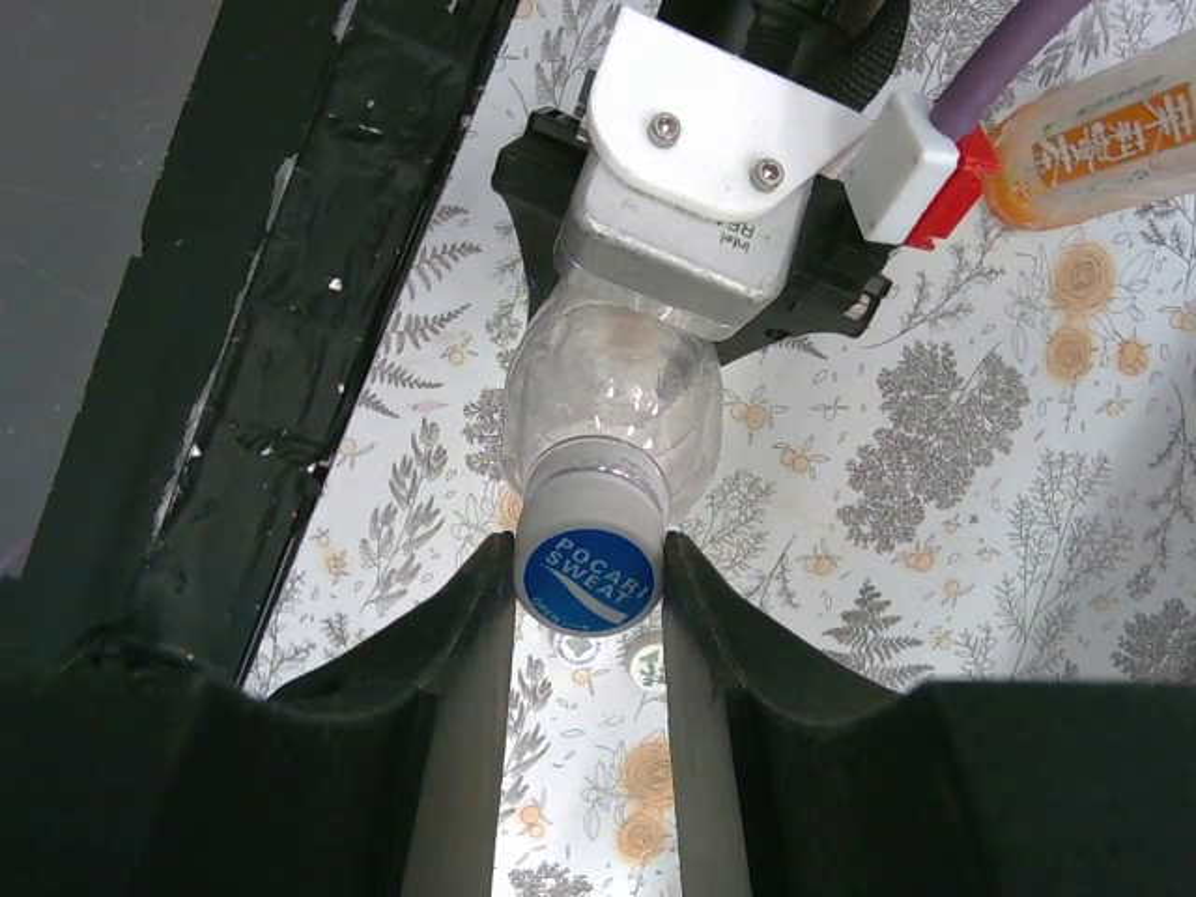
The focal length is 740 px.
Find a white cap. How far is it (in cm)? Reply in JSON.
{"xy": [591, 522], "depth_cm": 13.1}
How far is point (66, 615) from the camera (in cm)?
38.1
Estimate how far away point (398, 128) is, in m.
0.363
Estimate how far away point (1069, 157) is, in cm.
31.9
